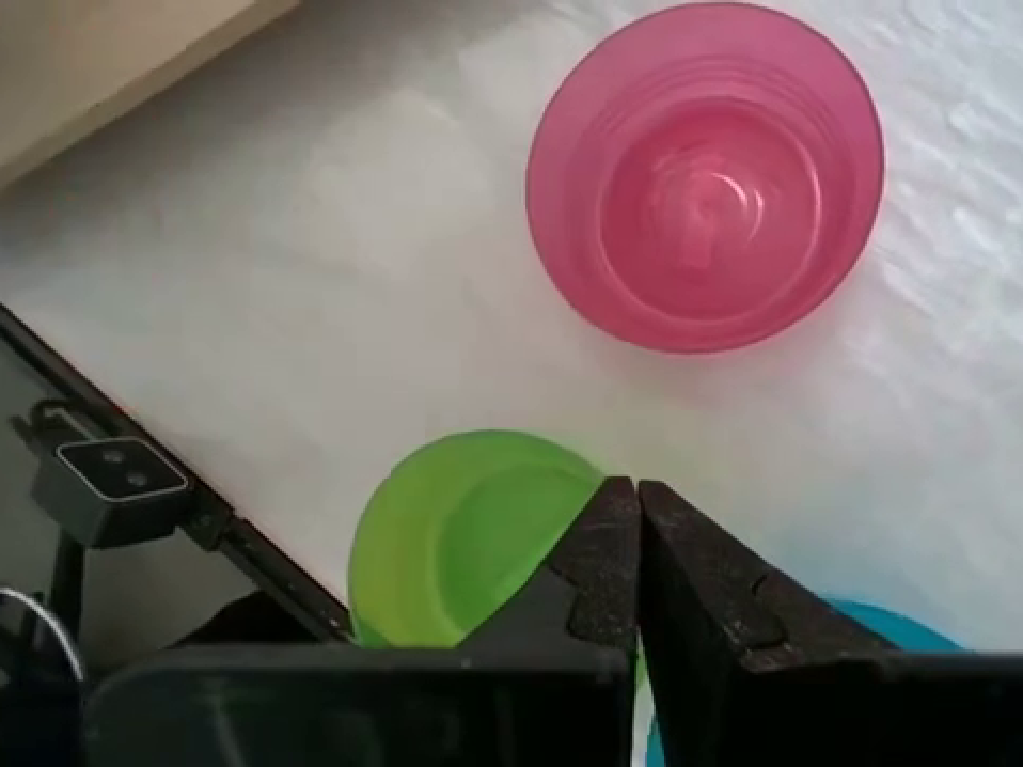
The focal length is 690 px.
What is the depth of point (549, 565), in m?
0.074
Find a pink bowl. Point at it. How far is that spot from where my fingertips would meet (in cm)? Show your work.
Where the fingertips would meet: at (636, 507), depth ≈ 10.9 cm
Pink bowl: at (705, 159), depth ≈ 28.5 cm
Forward = object depth - fingertip depth = 28.5 - 10.9 = 17.6 cm
Right of the fingertips ≈ 4.6 cm
Down from the fingertips ≈ -11.5 cm
Distance = √(forward² + right² + down²) = √(17.6² + 4.6² + (-11.5)²) = 21.5 cm
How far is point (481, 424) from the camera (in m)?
0.311
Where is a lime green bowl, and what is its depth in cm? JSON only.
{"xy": [479, 501], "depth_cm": 30.4}
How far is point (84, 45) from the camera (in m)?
0.314
